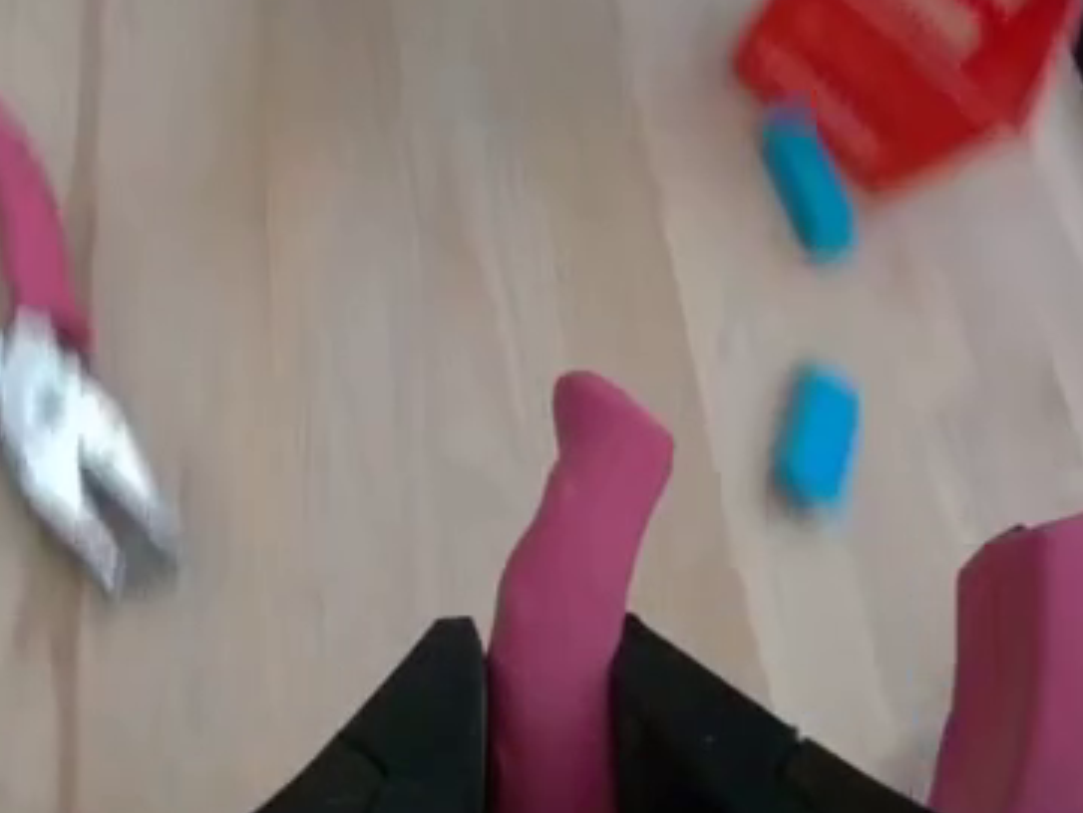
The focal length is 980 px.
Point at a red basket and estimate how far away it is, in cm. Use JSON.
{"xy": [907, 37], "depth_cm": 33.6}
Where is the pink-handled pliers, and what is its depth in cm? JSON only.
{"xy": [10, 369], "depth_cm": 21.3}
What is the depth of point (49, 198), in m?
0.233
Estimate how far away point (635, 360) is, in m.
0.305
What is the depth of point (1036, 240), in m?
0.425
